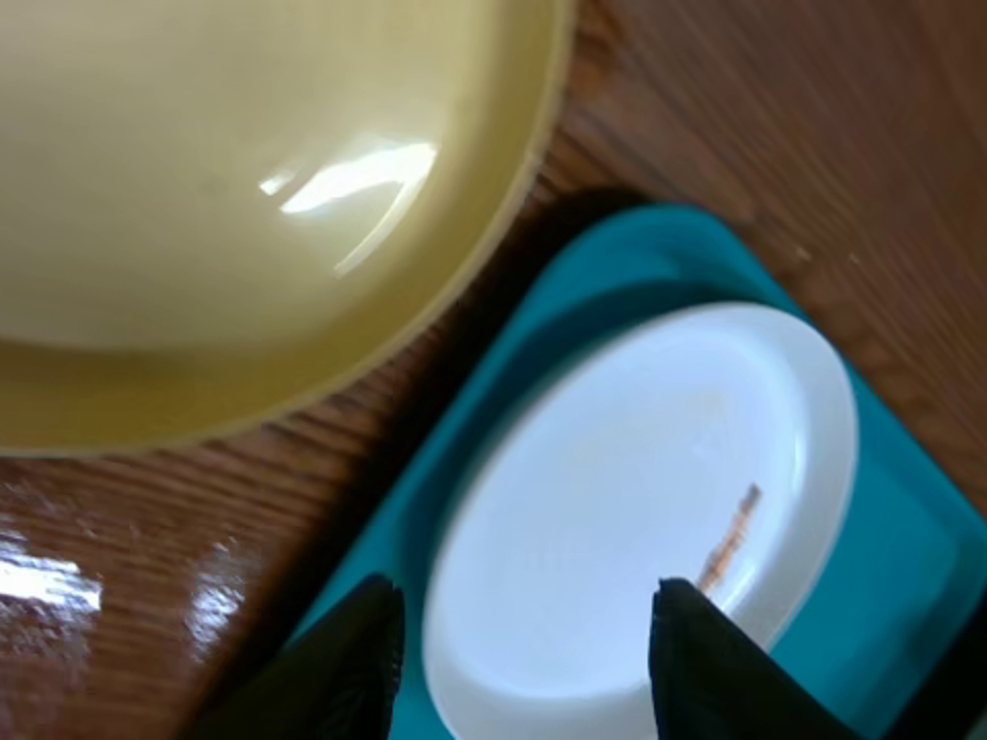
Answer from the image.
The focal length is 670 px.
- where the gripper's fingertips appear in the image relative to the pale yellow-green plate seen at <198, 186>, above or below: below
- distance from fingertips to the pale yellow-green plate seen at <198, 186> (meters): 0.114
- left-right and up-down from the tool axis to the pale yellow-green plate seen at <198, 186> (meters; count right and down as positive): -0.071, -0.045
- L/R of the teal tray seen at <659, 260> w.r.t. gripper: right
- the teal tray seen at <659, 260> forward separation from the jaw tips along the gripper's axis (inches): 5.3
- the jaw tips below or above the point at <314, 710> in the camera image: above
